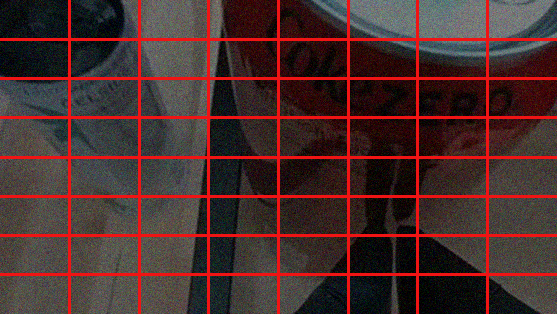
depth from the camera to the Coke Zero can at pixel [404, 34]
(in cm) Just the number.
7.2
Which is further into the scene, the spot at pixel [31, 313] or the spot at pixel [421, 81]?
spot at pixel [31, 313]
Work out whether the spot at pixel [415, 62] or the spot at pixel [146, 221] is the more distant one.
spot at pixel [146, 221]
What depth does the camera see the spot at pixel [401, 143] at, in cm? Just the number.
8.6
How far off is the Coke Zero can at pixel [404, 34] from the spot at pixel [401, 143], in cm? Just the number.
2.1
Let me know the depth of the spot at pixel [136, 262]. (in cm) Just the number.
31.9
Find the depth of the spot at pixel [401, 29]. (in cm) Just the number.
7.2
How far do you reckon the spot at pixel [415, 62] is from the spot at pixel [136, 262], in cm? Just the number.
28.0
